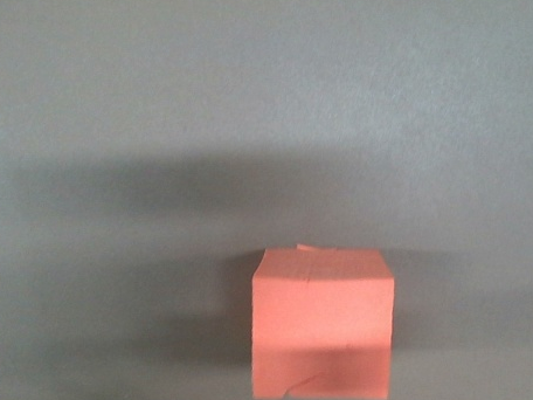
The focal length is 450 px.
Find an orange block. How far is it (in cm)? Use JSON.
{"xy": [323, 303], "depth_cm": 19.3}
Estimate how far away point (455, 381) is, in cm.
27.5
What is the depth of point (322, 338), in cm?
19.5
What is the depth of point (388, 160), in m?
0.242
